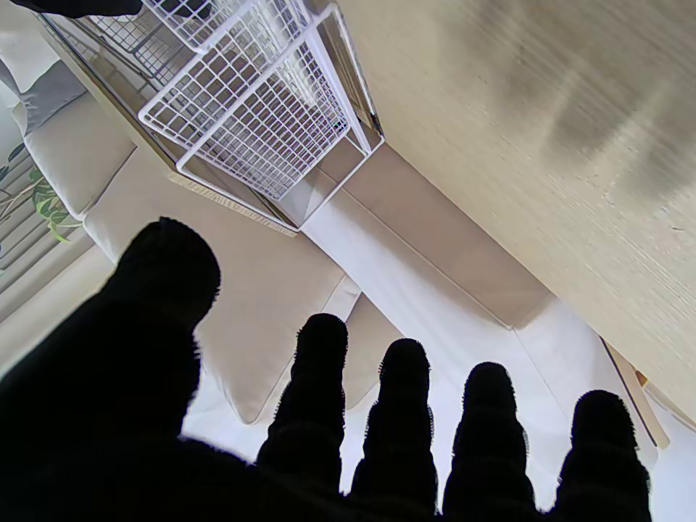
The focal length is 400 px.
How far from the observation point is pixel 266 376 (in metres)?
0.55

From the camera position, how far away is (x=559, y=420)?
50.2 cm

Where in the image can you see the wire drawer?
(262, 109)

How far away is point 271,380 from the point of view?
1.819 ft

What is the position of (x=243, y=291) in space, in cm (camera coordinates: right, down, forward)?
(-14.5, 4.2, 55.5)

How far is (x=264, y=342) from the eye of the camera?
0.55 m

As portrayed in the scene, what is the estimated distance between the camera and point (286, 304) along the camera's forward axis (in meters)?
0.55

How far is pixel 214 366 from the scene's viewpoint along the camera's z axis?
554 mm

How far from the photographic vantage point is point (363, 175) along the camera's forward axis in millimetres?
523

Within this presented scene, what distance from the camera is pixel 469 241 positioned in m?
0.49

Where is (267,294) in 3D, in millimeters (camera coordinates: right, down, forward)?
(-112, 47, 554)
